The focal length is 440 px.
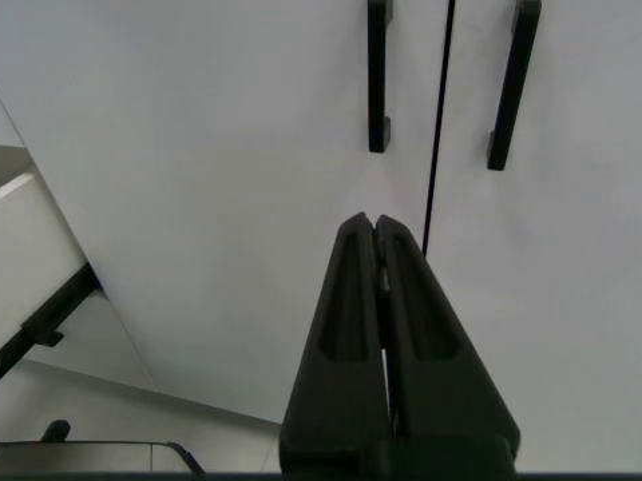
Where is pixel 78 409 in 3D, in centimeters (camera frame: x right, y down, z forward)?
(-44.2, 31.0, 80.2)

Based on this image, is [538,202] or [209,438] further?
[209,438]

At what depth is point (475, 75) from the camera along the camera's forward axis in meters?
0.245

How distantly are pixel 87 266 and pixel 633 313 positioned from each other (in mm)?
569

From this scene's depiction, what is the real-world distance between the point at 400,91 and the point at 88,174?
0.311 m

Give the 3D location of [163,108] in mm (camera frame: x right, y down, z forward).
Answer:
(-122, -102, 341)

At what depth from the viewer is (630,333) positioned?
322mm

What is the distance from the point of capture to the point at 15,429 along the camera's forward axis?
31.18 inches

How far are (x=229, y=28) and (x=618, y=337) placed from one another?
368mm

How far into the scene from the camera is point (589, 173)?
0.257 meters

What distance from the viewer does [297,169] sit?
0.334 metres

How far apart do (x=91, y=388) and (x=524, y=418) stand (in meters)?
0.761

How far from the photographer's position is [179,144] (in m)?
0.359

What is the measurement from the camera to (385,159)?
0.988 feet

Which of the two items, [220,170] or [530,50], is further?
[220,170]

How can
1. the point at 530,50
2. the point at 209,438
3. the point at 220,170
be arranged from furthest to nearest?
1. the point at 209,438
2. the point at 220,170
3. the point at 530,50

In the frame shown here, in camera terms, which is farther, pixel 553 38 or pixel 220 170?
pixel 220 170

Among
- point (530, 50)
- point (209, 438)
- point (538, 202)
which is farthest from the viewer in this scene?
point (209, 438)

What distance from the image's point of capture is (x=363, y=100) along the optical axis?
280 millimetres

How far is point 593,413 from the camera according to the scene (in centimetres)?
39.3

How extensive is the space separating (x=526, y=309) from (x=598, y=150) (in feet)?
0.478

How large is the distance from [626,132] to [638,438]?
326mm

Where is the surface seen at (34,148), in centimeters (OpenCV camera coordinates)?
(-27.2, -8.7, 42.0)
